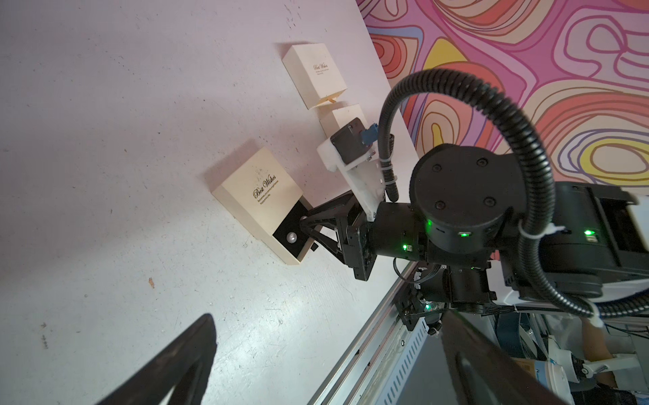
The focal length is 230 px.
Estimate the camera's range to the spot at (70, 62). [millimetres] 213
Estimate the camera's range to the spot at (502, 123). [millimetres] 95
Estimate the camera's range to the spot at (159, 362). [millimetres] 70
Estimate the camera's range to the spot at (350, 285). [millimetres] 376
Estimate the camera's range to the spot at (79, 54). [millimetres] 219
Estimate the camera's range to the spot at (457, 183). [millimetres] 158
